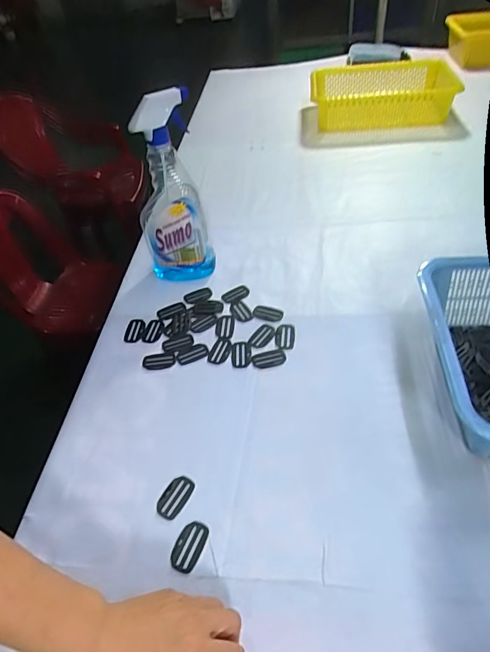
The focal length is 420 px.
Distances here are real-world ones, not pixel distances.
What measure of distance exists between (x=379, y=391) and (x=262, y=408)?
5.85 inches

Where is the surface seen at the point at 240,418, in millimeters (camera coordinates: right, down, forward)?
(-6, 115, 521)

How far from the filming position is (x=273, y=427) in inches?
19.97

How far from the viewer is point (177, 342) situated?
61.6 cm

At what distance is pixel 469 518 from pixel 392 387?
0.544 ft

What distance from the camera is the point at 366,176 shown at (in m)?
0.935

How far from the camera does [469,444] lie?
44.9cm

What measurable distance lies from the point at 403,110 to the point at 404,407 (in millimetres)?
950

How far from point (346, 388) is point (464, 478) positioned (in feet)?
0.523

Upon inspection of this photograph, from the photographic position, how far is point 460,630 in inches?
13.75

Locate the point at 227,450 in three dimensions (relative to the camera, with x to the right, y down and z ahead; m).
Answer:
(-0.021, 0.147, 0.492)

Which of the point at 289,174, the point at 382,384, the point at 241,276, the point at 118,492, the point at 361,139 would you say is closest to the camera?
the point at 118,492

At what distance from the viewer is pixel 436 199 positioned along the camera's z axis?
32.97 inches

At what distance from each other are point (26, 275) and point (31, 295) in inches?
2.79

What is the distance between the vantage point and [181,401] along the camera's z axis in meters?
0.547

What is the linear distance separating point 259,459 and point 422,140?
3.108ft

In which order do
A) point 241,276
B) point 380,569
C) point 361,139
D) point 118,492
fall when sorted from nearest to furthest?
point 380,569
point 118,492
point 241,276
point 361,139

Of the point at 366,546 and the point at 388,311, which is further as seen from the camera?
the point at 388,311

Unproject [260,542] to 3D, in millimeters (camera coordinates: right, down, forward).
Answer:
(15, 215, 415)

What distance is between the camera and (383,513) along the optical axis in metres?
0.422

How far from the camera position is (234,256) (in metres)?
0.742

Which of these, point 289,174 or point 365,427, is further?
point 289,174

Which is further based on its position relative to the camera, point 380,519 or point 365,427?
point 365,427
